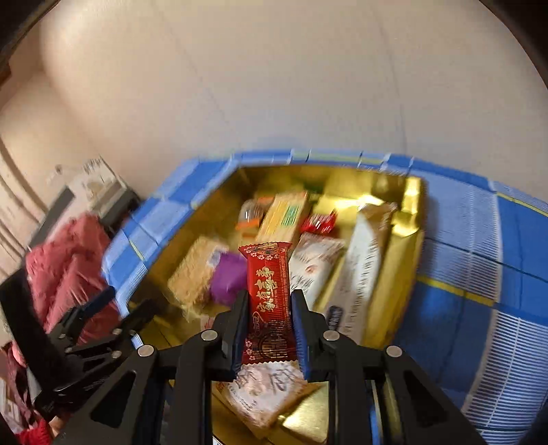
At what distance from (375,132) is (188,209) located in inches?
15.26

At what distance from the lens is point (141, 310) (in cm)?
14.7

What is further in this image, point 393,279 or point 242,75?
point 242,75

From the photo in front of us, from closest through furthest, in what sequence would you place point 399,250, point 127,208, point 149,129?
point 399,250 < point 149,129 < point 127,208

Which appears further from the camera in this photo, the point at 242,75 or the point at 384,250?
the point at 242,75

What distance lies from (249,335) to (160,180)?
1236 mm

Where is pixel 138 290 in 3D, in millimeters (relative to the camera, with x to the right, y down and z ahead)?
(-176, 69, 237)

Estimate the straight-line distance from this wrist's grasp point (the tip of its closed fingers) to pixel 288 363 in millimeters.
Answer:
58

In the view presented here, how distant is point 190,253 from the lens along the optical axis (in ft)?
0.907

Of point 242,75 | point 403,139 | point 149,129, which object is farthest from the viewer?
point 149,129

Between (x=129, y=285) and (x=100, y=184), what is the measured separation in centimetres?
235.6

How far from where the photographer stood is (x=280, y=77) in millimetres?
286

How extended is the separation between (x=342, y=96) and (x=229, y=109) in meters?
0.264

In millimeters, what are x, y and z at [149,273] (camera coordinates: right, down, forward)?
(-162, 47, 247)

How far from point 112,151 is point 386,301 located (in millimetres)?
1942

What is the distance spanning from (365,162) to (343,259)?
0.173 m

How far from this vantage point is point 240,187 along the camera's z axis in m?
0.334

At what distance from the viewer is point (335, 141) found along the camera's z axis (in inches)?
13.44

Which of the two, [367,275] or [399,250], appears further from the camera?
[399,250]

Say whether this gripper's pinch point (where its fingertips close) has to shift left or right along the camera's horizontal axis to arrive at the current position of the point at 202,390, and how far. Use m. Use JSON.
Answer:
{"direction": "left", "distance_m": 0.022}

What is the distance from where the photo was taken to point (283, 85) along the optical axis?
298 millimetres

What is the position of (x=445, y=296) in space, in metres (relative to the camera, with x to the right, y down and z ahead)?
(0.157, 0.052, 0.135)

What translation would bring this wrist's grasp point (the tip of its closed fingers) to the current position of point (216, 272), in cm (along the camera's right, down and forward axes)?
(-6.1, 0.1, 9.9)

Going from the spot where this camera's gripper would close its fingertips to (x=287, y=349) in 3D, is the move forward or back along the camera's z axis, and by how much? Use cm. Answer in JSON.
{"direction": "back", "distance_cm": 2.8}

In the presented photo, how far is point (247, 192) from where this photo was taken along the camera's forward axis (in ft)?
1.136

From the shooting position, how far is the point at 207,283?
23.4 centimetres

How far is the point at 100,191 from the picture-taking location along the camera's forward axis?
180.7 centimetres
